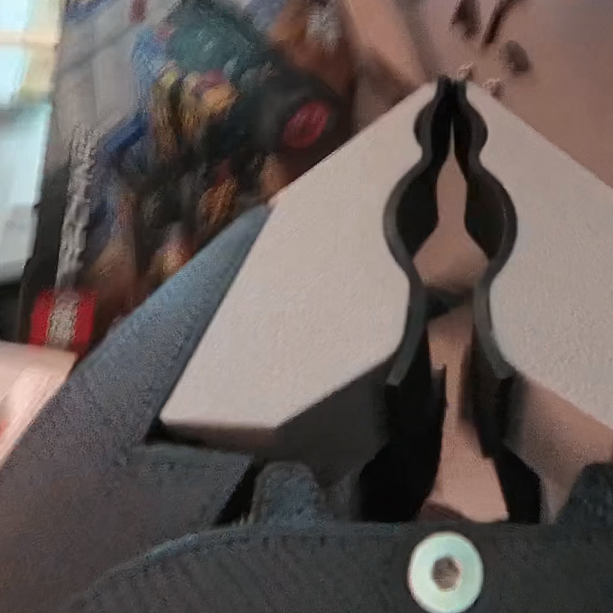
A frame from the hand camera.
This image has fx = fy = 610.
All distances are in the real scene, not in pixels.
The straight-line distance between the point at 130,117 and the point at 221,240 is 33.8 centimetres.
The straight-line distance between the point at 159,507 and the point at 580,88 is 18.4 centimetres.
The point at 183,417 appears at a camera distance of 7.5 centimetres.
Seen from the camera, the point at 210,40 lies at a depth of 40.8 centimetres.
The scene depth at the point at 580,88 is 18.7 centimetres.
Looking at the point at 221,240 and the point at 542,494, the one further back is the point at 542,494.
